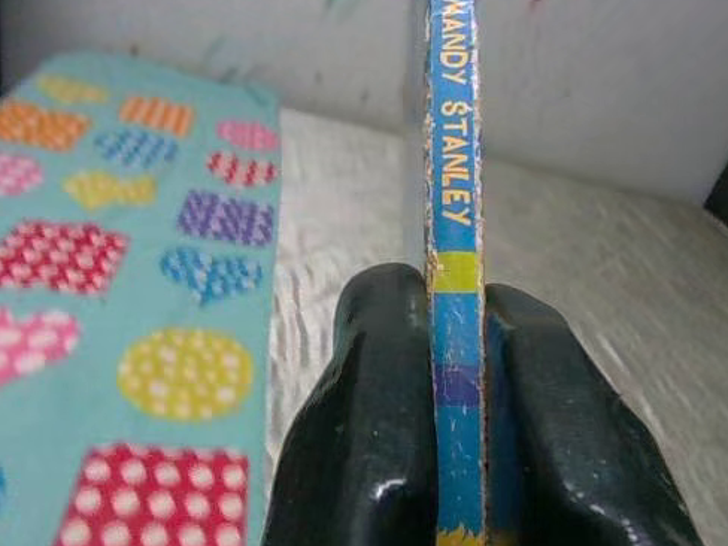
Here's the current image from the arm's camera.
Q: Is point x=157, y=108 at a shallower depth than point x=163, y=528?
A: Nope
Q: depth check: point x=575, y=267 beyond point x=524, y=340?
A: Yep
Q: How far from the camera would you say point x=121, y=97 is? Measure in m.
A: 1.132
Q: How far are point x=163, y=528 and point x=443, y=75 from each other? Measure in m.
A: 0.476
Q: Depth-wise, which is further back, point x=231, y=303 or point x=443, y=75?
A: point x=231, y=303
